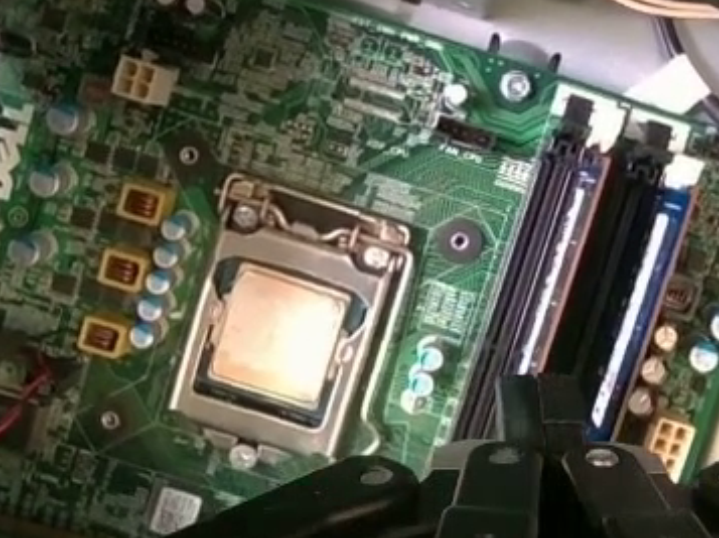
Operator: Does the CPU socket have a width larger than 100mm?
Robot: no
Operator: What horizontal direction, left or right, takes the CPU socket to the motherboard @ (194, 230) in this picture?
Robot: left
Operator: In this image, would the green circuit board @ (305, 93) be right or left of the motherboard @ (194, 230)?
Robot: right
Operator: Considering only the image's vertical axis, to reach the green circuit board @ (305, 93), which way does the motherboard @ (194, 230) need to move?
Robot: up
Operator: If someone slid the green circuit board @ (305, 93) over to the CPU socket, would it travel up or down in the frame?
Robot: down
